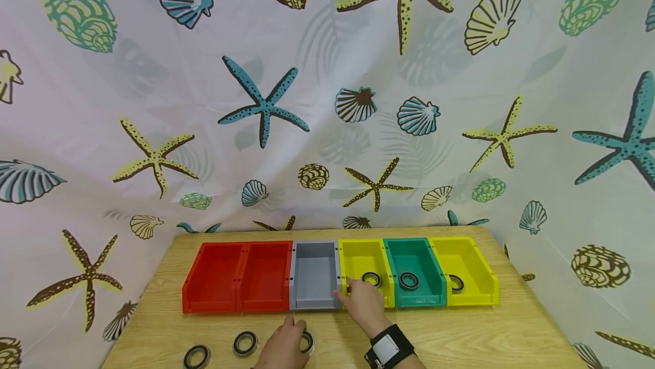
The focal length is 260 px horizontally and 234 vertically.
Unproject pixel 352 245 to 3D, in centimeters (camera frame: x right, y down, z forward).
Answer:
(7.5, 19.3, 73.1)

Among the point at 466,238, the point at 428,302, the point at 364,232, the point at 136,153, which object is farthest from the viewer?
the point at 364,232

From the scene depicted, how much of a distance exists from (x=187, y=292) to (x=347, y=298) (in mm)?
364

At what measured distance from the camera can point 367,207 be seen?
75.6cm

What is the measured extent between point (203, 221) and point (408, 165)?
625 millimetres

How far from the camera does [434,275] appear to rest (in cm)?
68.9

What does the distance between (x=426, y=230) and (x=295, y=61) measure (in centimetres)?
66.7

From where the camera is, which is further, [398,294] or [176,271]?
[176,271]

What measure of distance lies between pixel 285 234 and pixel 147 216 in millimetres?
363

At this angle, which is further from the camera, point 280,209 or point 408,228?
point 408,228

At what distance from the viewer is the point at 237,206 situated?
753mm

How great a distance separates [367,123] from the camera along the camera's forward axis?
1.890 feet

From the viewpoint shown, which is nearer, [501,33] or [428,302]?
[501,33]

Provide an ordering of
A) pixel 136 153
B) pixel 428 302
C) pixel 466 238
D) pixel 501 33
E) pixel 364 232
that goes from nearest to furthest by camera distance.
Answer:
pixel 501 33 → pixel 136 153 → pixel 428 302 → pixel 466 238 → pixel 364 232

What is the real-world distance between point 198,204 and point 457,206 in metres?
0.769

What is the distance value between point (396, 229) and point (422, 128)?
1.280 ft

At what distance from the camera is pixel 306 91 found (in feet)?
1.698

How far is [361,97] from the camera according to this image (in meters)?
0.520

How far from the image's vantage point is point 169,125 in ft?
1.816

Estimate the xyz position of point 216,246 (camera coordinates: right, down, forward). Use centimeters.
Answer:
(-29.3, 18.5, 68.5)

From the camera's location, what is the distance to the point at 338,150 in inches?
24.34

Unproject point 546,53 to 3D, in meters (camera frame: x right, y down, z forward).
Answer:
(0.425, -0.278, 0.496)

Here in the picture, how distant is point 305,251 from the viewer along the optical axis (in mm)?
726
